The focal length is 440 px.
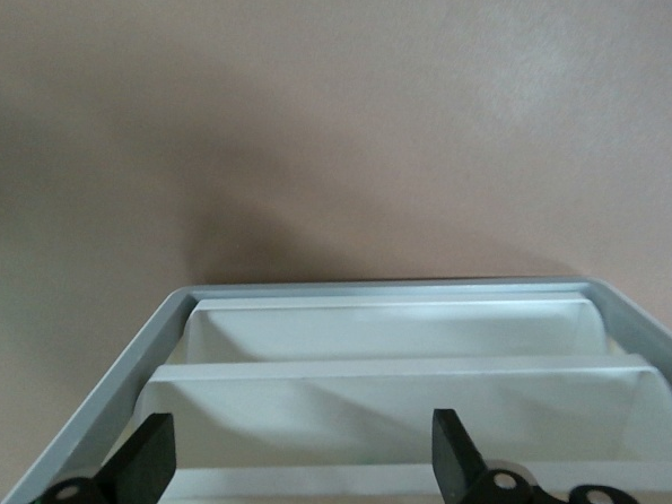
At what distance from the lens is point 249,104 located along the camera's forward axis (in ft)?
0.842

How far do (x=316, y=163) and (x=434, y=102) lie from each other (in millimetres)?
77

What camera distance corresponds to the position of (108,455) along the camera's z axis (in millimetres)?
182

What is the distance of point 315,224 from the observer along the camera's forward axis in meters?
0.284

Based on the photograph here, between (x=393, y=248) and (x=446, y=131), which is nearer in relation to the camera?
(x=446, y=131)

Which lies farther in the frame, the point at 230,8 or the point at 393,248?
the point at 393,248

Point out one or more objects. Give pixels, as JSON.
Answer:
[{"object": "white drawer trays", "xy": [399, 364]}]

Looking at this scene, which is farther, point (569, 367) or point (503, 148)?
point (503, 148)

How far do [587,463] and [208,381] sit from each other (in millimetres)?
172

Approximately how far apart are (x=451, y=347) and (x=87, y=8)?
290 mm

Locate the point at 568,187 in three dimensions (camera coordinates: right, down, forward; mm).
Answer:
(143, -40, 268)

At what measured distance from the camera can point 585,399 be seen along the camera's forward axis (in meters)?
0.211

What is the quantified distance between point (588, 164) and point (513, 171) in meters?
0.045

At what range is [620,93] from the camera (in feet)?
0.810

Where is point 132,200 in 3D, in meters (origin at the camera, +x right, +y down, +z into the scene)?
(-0.132, -0.033, 0.282)

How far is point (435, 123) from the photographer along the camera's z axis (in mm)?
257

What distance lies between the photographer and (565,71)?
9.60 inches

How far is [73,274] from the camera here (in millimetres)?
305
